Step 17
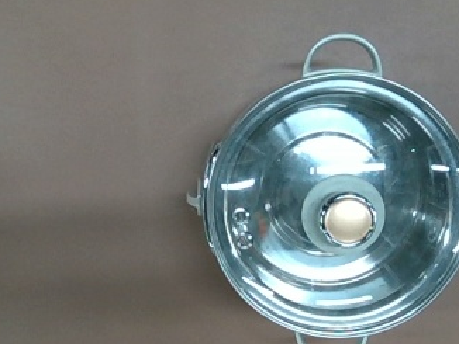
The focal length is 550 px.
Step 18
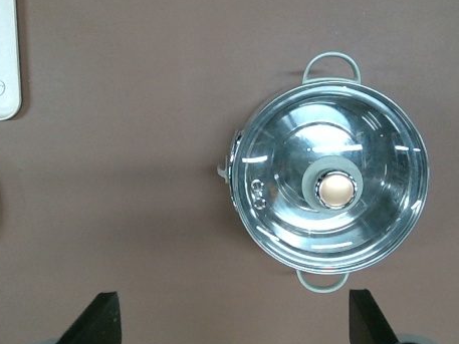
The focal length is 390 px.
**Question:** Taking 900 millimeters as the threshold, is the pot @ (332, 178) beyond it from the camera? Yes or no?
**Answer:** No

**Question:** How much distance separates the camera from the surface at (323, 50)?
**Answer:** Approximately 566 millimeters

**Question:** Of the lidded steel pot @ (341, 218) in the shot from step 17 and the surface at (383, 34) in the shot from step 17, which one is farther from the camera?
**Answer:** The surface at (383, 34) in the shot from step 17

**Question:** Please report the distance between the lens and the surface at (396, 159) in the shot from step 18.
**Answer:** Approximately 488 millimeters

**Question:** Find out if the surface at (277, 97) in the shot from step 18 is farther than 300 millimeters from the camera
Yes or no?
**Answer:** Yes

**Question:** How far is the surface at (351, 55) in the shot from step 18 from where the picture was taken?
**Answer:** Approximately 563 millimeters

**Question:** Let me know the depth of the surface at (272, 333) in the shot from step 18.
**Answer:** Approximately 649 millimeters

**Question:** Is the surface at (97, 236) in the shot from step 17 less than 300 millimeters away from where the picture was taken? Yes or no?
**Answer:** No

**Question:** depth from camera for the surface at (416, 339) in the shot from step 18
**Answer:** Approximately 624 millimeters

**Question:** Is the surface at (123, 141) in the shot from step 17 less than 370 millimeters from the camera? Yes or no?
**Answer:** No

